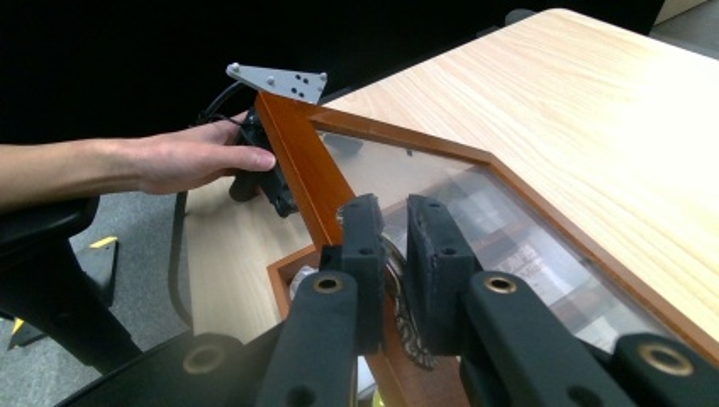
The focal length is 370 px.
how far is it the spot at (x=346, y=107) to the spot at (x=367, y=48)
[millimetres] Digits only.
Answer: 604
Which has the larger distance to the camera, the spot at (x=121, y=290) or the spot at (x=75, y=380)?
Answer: spot at (x=121, y=290)
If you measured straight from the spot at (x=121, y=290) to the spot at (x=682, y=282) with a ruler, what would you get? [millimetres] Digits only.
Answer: 1532
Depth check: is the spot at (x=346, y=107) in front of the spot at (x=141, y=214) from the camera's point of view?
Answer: Yep.
